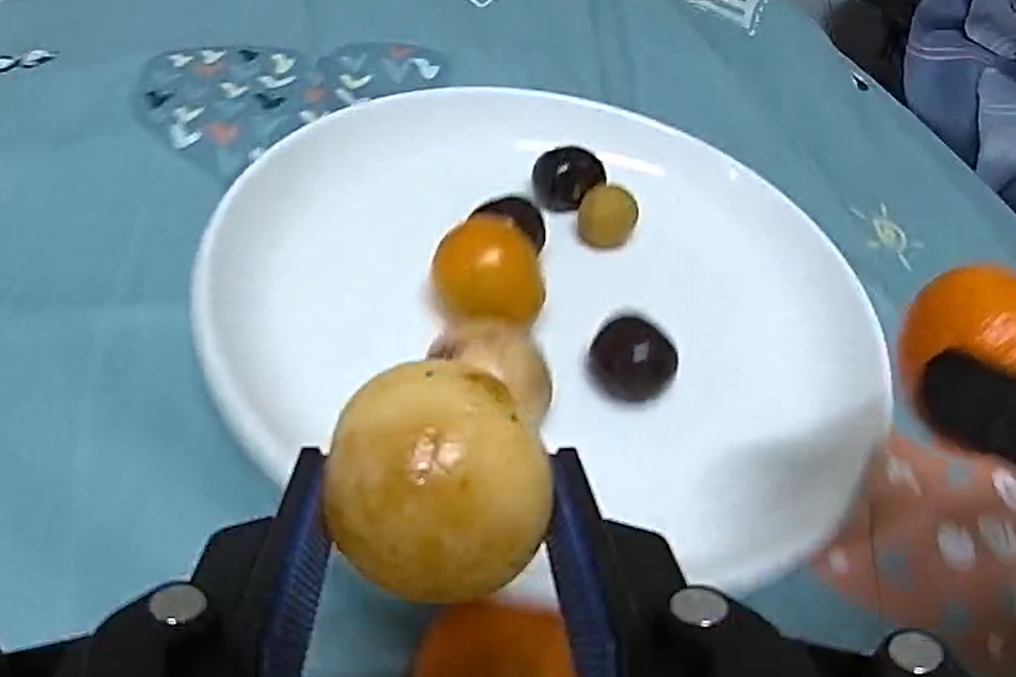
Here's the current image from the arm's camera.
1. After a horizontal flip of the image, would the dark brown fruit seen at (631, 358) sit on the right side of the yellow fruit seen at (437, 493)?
no
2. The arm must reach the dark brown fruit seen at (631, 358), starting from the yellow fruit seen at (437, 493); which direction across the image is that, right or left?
right
